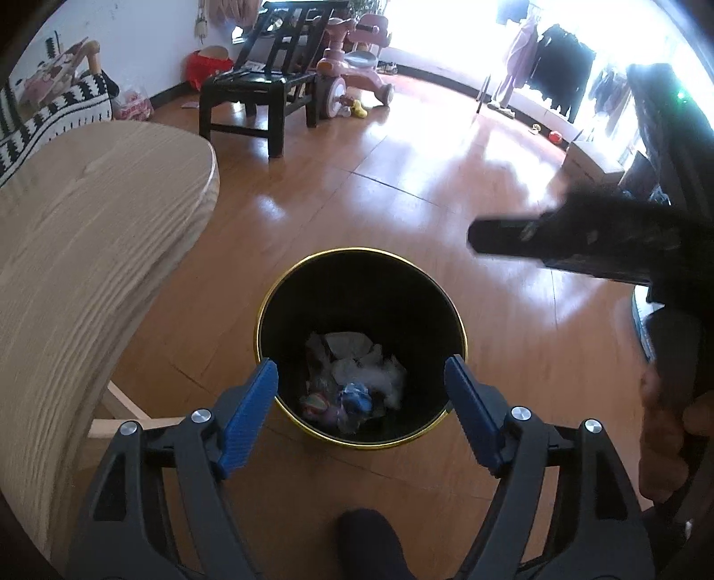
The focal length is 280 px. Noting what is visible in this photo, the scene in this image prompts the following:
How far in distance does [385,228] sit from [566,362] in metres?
0.671

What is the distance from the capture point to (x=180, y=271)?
0.575 meters

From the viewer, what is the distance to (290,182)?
0.814 metres

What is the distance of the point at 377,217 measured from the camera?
30.64 inches

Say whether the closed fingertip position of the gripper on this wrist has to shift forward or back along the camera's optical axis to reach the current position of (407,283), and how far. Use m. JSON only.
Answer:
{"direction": "forward", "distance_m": 0.245}

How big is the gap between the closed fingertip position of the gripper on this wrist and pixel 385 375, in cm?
35.6

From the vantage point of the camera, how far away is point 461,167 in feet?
3.536

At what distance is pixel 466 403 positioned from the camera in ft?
0.283

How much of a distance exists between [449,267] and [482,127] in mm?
1524

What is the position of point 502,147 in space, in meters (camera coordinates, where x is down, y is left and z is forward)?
(-0.911, -0.930, 1.412)

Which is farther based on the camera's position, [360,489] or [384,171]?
[384,171]

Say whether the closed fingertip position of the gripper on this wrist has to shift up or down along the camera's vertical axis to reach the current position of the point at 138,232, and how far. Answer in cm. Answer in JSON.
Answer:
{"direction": "up", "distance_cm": 6.2}

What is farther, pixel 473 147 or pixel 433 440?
pixel 473 147

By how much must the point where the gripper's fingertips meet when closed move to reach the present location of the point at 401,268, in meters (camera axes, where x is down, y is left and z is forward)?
(-0.063, -0.058, 0.233)

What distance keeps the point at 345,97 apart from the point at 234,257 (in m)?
0.931

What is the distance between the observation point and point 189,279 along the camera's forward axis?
1.858 feet

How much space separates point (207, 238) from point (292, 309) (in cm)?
44.1

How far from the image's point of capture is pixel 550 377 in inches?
22.69

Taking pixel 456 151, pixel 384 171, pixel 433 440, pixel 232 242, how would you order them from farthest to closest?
1. pixel 456 151
2. pixel 384 171
3. pixel 232 242
4. pixel 433 440

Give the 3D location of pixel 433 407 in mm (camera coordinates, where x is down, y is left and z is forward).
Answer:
(144, -93, 306)

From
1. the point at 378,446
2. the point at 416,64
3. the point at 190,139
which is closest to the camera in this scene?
the point at 190,139

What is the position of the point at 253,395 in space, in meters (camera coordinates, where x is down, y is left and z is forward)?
(0.037, 0.037, 0.086)

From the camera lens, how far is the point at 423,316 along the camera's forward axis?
0.387m

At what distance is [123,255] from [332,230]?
0.648 metres

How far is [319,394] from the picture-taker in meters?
0.389

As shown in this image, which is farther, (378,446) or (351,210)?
(351,210)

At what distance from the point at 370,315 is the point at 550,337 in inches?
22.86
